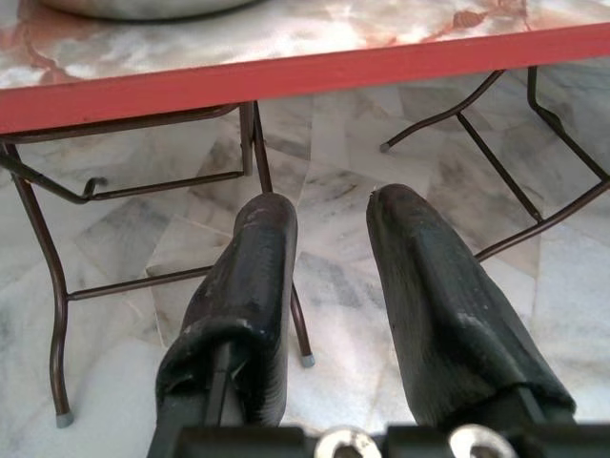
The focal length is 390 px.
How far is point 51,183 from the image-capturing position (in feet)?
2.30

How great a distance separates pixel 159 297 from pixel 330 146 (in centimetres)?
53.5

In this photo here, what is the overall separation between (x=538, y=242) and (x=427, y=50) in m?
0.77

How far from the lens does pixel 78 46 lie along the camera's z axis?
184 mm

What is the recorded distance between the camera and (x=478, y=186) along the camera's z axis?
901 mm

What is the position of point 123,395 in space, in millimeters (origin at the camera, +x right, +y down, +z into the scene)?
(-323, 304, 683)

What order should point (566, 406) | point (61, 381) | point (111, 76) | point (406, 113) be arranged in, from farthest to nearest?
point (406, 113), point (61, 381), point (111, 76), point (566, 406)

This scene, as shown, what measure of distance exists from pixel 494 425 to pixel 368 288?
726 mm

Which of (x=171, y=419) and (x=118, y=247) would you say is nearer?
(x=171, y=419)

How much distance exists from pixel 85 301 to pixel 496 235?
88.7 cm

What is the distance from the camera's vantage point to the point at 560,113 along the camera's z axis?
102.5 cm

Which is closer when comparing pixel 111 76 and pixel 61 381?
pixel 111 76

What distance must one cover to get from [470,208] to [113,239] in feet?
2.63

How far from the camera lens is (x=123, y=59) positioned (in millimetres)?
179

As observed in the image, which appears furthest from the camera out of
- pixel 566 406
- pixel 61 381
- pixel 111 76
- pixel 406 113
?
pixel 406 113

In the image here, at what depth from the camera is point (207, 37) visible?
18.8 centimetres

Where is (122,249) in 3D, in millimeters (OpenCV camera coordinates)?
(-401, 55, 846)

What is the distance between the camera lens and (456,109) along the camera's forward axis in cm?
102.6

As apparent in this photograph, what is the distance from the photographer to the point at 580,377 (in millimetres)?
687

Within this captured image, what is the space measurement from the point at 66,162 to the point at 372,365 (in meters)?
0.90

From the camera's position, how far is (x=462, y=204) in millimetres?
871

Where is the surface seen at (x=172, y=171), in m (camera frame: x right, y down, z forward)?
(-0.340, -0.136, 0.988)

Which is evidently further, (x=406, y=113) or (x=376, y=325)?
(x=406, y=113)
